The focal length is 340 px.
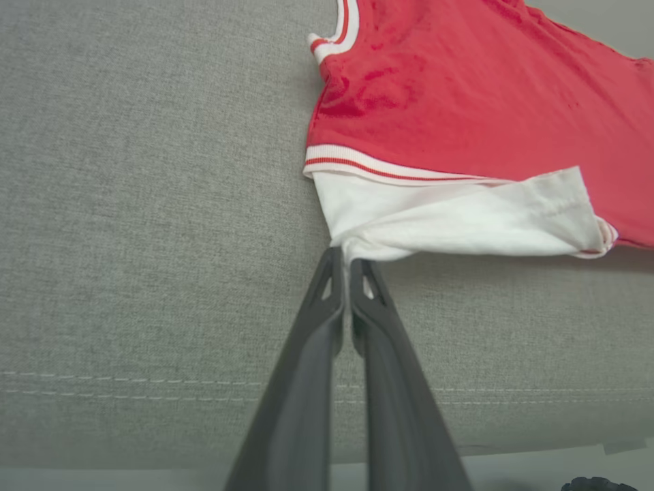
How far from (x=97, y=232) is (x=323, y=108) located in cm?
12.9

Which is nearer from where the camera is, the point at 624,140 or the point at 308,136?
the point at 308,136

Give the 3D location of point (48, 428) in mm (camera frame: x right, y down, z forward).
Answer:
(-104, 68, 123)

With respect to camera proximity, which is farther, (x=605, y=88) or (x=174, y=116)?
(x=605, y=88)

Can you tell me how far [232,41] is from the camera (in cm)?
19.3

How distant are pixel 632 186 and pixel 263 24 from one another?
308mm

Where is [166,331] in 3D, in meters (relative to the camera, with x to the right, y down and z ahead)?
(-0.066, 0.036, 0.140)

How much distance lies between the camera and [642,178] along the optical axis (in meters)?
0.265

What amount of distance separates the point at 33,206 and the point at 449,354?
0.667 feet

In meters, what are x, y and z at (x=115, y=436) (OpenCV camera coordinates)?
(-0.081, 0.073, 0.129)

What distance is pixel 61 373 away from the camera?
0.126 metres

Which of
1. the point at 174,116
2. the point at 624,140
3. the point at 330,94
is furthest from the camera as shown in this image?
the point at 624,140

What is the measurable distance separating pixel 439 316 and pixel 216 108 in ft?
0.526

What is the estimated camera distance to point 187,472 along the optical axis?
139mm

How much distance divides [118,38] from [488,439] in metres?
0.293

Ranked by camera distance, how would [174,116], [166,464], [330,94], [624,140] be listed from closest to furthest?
[166,464]
[174,116]
[330,94]
[624,140]

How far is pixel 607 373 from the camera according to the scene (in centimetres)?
19.7

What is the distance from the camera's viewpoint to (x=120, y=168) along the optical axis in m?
0.152

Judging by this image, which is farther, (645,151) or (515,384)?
(645,151)

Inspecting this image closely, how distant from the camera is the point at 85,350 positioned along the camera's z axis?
0.130m

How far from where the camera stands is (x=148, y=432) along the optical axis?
132mm

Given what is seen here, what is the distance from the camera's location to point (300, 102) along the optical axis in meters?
0.190

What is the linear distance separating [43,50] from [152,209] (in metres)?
0.104
